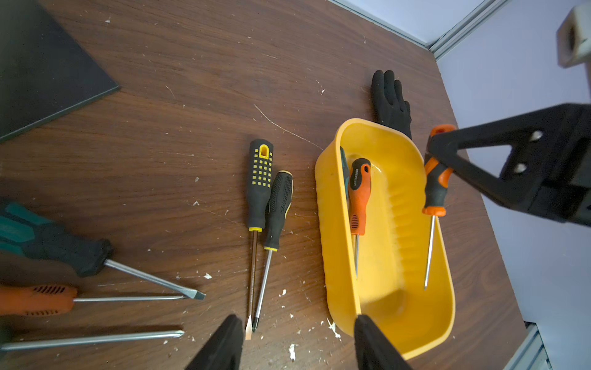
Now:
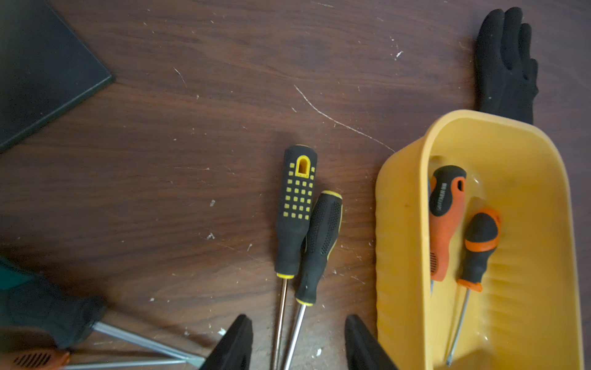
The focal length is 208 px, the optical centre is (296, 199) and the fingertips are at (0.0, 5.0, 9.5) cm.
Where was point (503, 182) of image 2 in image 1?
[395, 172]
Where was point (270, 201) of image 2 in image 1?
[241, 180]
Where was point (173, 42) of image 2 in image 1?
[165, 69]
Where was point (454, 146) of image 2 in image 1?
[362, 146]
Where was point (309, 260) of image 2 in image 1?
[272, 217]
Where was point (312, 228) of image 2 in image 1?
[273, 194]
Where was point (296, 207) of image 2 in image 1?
[261, 178]
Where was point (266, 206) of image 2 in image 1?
[237, 183]
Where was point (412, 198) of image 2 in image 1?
[334, 169]
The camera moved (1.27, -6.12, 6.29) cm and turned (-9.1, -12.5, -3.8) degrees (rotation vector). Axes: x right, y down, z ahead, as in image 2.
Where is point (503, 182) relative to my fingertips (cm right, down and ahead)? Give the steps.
Match in image 1: (395, 172)
Lens distortion: small
With the camera's turn undone = (395, 172) rotated by (9.1, 12.5, 3.8) degrees = (466, 140)
Shift in y = 140 − 182 = -42 px
Pixels from centre = 140 − 199 = -59 px
Depth = (focal length × move down − pixels from centre × move ahead) / shift = (208 × (-6.12) − (-59) × 6.29) / (-42) = (-1272.96 − (-371.11)) / (-42) = -901.85 / (-42) = 21.5 cm
Right of the camera = (x − centre x) × depth / focal length = (503 − 296) × 21.5 / 208 = 21.4 cm
Down from the camera = (y − centre y) × depth / focal length = (182 − 199) × 21.5 / 208 = -1.8 cm
From the fingertips = (right, down, depth) − fingertips = (21.4, -1.8, 21.5) − (0.0, 5.0, 9.5) = (21.4, -6.8, 12.0) cm
Between the fingers? no
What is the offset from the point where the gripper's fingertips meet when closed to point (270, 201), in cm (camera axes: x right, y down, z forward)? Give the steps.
Match in image 1: (241, 180)
Lens distortion: small
With the camera's turn undone = (241, 180) rotated by (9.1, 12.5, 3.8) degrees = (289, 145)
Shift in y = 145 − 201 = -56 px
Pixels from centre = 145 − 199 = -54 px
Depth = (focal length × move down − pixels from centre × move ahead) / shift = (208 × (-6.12) − (-54) × 6.29) / (-56) = (-1272.96 − (-339.66)) / (-56) = -933.3 / (-56) = 16.7 cm
Right of the camera = (x − centre x) × depth / focal length = (270 − 296) × 16.7 / 208 = -2.1 cm
Down from the camera = (y − centre y) × depth / focal length = (201 − 199) × 16.7 / 208 = 0.2 cm
From the fingertips = (right, down, depth) − fingertips = (-2.1, 0.2, 16.7) − (0.0, 5.0, 9.5) = (-2.1, -4.8, 7.2) cm
Between the fingers? no
